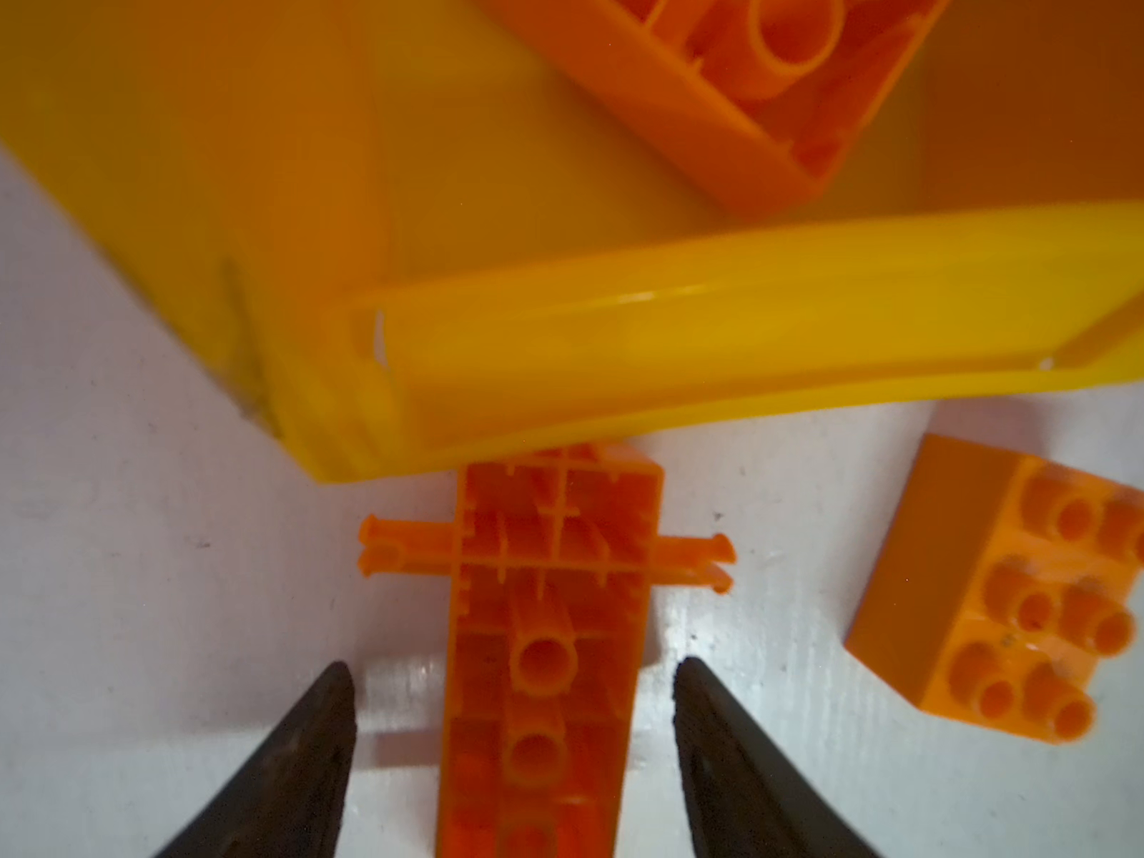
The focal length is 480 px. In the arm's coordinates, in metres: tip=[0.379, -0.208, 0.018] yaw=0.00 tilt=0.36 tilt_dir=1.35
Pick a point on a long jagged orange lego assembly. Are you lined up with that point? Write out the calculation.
Long jagged orange lego assembly: at (540, 630)
Spot straight below the gripper: (503, 699)
Offset right in the image: about 0.004 m
Offset up in the image: about 0.024 m
Image right, in the arm's axes = (cos(yaw), sin(yaw)) = (cos(0.00), sin(0.00)) = (1.000, 0.000)
Image up, in the arm's axes = (-sin(yaw), cos(yaw)) = (0.000, 1.000)
Move = offset right * image right + offset up * image up = 0.004 * (1.000, 0.000) + 0.024 * (0.000, 1.000) = (0.004, 0.024) m
Goal = tip + move = (0.379, -0.208) + (0.004, 0.024) = (0.383, -0.184) m
Distance to move = sqrt(0.004^2 + 0.024^2) = 0.024 m
Lined up (within 0.02 m)? 0.024 >= 0.02, so no
